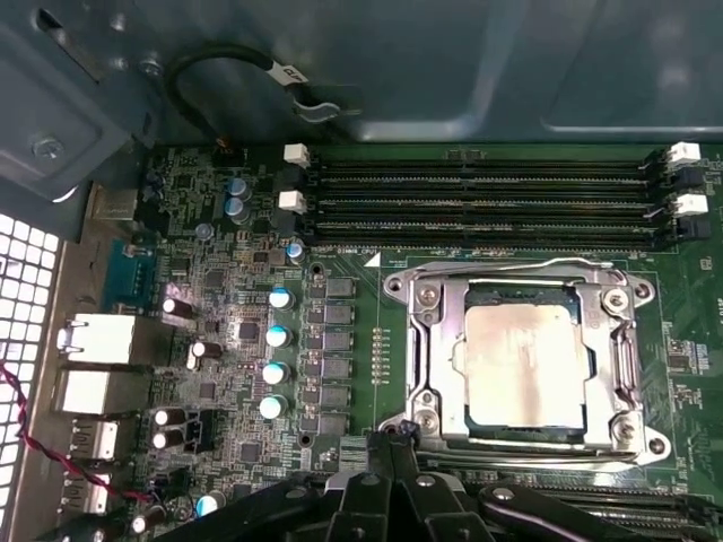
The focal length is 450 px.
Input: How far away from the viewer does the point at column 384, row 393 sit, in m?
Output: 0.170 m.
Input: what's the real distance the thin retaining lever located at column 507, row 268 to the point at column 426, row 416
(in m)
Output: Close to 0.065 m.
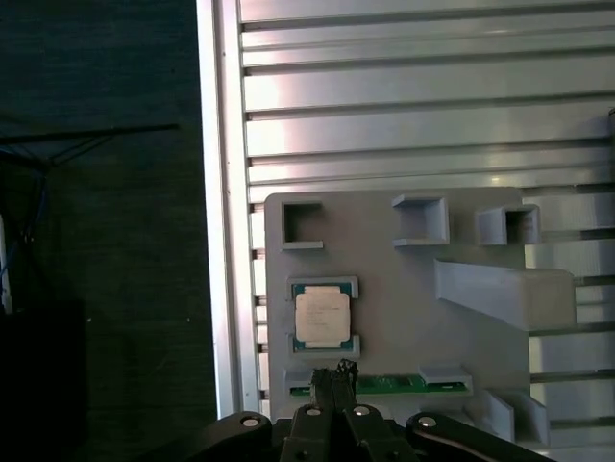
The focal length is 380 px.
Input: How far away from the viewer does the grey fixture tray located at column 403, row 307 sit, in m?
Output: 0.318 m.
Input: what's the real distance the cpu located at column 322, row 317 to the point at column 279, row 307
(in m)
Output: Close to 0.039 m.
